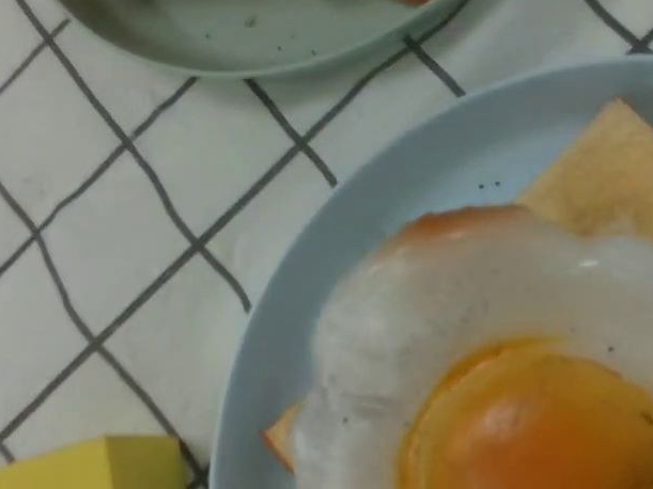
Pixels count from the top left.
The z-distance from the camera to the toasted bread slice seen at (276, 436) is 0.243 meters.
